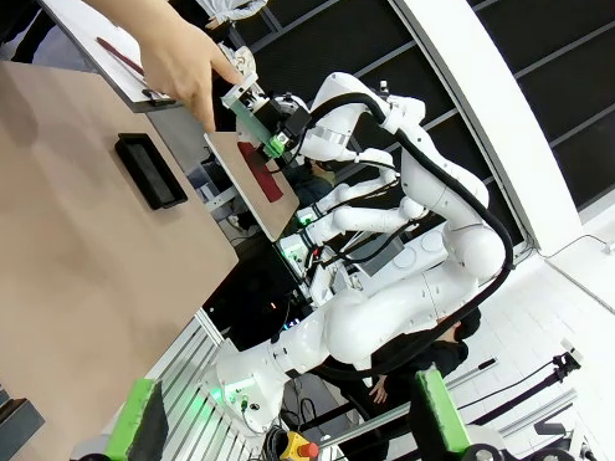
**Question:** Depth of point (111, 204) from the viewer? (Unit: cm) Roughly is fine. Just the number.
**Answer:** 76

**Question:** What's the distance to point (390, 11) from the camera position? (Unit: cm) Roughly is fine. Just the number.
**Answer:** 438

**Question:** Let me know the depth of point (137, 138). (Unit: cm) Roughly is fine. Just the number.
**Answer:** 95

**Question:** Depth to point (56, 418), please. (Unit: cm) Roughly is fine. Just the number.
**Answer:** 41

